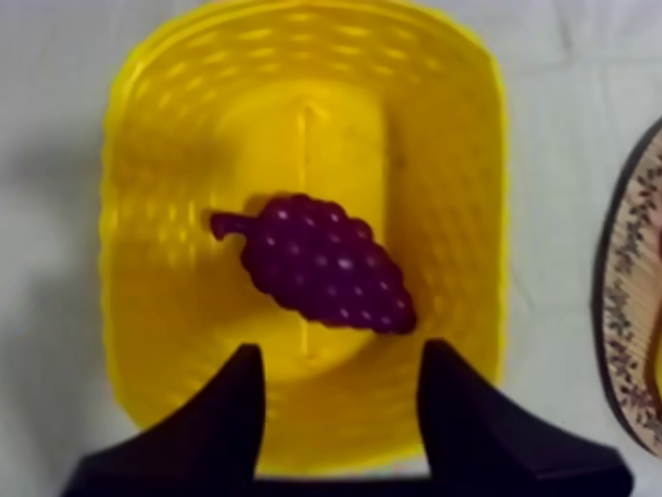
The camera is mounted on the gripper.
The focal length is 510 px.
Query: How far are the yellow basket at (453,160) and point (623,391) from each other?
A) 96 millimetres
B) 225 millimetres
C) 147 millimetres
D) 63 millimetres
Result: B
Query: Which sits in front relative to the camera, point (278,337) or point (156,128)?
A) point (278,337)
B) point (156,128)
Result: B
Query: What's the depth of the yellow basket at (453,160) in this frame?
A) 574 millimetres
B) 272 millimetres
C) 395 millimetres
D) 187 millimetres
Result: B
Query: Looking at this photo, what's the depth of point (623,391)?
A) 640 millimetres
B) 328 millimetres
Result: B
